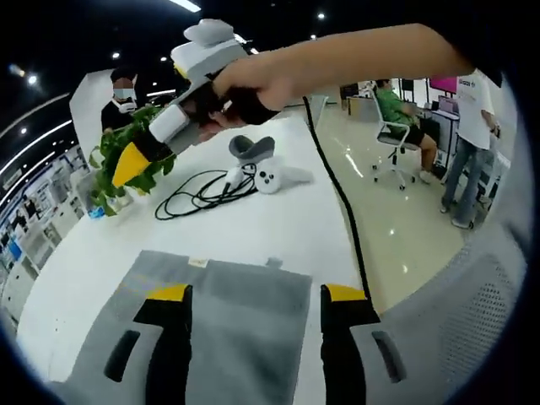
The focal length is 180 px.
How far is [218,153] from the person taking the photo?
777 mm

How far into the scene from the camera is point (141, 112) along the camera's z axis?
387 mm

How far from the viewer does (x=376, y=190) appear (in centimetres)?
161.4

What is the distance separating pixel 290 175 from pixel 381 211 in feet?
4.58

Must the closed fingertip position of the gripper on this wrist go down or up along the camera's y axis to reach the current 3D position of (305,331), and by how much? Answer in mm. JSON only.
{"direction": "down", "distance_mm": 90}

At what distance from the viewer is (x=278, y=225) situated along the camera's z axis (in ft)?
1.04

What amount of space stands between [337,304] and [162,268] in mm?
298

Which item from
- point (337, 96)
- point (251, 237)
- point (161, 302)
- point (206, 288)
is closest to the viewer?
point (161, 302)

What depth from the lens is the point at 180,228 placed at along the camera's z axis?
0.36 metres

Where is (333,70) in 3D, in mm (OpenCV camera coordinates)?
(57, -111, 108)

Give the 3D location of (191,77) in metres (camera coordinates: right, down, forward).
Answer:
(-0.066, -0.118, 0.123)

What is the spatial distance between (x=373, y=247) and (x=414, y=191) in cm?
101.2

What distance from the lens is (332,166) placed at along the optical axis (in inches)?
88.10

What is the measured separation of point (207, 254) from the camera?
287mm

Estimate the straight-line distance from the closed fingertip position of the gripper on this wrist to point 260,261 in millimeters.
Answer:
137

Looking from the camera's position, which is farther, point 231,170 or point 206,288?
point 231,170

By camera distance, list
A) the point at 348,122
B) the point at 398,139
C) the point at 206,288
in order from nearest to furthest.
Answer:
the point at 206,288
the point at 398,139
the point at 348,122

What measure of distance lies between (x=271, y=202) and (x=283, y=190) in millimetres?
53

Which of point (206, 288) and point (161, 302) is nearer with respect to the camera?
point (161, 302)

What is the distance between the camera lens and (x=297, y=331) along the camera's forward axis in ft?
0.53

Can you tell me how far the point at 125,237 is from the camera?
370mm

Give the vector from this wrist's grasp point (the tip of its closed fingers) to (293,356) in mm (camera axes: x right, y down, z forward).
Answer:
(33, 109, 12)

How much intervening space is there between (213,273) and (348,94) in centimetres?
649.9

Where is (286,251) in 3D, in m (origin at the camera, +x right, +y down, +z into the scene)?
(0.034, 0.070, 0.266)

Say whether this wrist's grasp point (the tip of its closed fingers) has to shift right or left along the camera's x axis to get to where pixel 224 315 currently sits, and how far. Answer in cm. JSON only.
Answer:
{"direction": "left", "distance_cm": 4.8}

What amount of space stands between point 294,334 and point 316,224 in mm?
190

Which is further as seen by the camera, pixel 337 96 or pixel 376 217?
pixel 337 96
